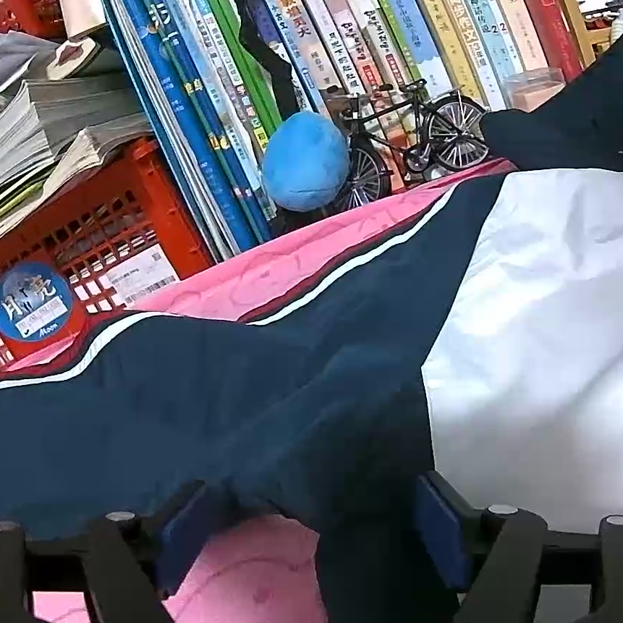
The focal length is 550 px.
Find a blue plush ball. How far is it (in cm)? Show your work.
Position in the image: (308, 159)
Opposite edges: (268, 145), (343, 182)
Apparent size = √((343 - 268)² + (182 - 145)²) = 84 px
True size ≈ 6.2 cm
Distance from the camera = focal length × true size / apparent size = 550 × 6.2 / 84 = 40.6 cm
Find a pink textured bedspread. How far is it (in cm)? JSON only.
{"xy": [252, 584], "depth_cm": 16.3}
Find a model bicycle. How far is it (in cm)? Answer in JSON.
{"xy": [448, 140], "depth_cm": 42.3}
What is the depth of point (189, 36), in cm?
35.9
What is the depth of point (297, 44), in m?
0.39
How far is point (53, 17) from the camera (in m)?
0.37
